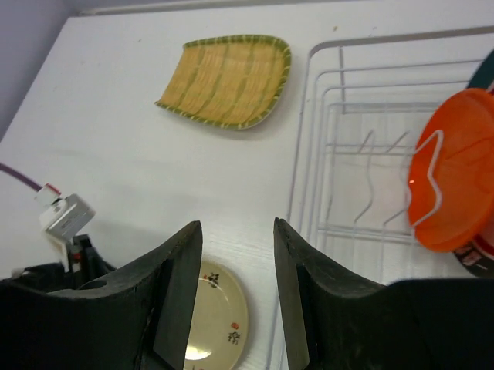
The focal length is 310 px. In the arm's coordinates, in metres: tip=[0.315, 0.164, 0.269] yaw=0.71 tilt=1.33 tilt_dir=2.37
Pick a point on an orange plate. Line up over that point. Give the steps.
Orange plate: at (464, 171)
Spot straight below the gripper: (312, 285)
Gap right in the picture ~ 0.151 m
Gap up in the picture ~ 0.072 m
Picture right, in the arm's axes = (cos(yaw), sin(yaw)) = (cos(0.71), sin(0.71)) = (0.758, 0.652)
Picture up, in the arm's axes = (-sin(yaw), cos(yaw)) = (-0.652, 0.758)
Move = gap right * picture right + gap up * picture up = 0.151 * (0.758, 0.652) + 0.072 * (-0.652, 0.758) = (0.068, 0.153) m
New position = tip + move = (0.315, 0.164) + (0.068, 0.153) = (0.383, 0.317) m
Distance to move = sqrt(0.068**2 + 0.153**2) = 0.167 m
Lined up before moving (within 0.02 m)? 0.167 >= 0.02, so no
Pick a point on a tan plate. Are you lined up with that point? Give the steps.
Tan plate: at (228, 80)
Spot straight below the gripper: (312, 285)
Gap right in the picture ~ -0.099 m
Gap up in the picture ~ 0.319 m
Picture right, in the arm's axes = (cos(yaw), sin(yaw)) = (cos(0.71), sin(0.71)) = (0.758, 0.652)
Picture up, in the arm's axes = (-sin(yaw), cos(yaw)) = (-0.652, 0.758)
Move = gap right * picture right + gap up * picture up = -0.099 * (0.758, 0.652) + 0.319 * (-0.652, 0.758) = (-0.283, 0.177) m
New position = tip + move = (0.315, 0.164) + (-0.283, 0.177) = (0.032, 0.341) m
Distance to move = sqrt((-0.283)**2 + 0.177**2) = 0.334 m
Lined up (within 0.02 m)? 0.334 >= 0.02, so no
